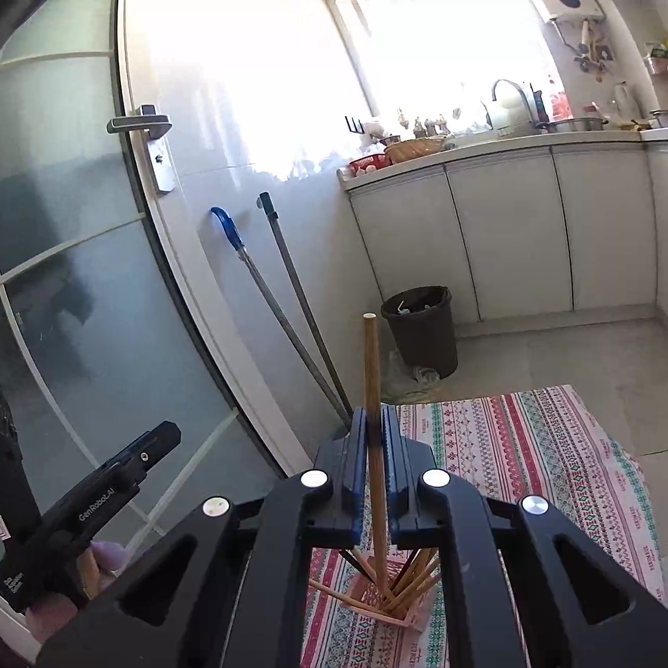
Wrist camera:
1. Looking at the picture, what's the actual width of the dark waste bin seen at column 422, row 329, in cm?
21.8 centimeters
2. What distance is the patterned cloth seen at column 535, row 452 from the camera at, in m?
0.445 meters
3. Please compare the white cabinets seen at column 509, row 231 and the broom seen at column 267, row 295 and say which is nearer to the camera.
the broom
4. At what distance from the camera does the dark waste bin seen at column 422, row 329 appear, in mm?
1054 millimeters
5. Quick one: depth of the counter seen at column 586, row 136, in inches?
28.9 inches
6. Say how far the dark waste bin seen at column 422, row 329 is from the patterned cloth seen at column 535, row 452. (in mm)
656 millimeters
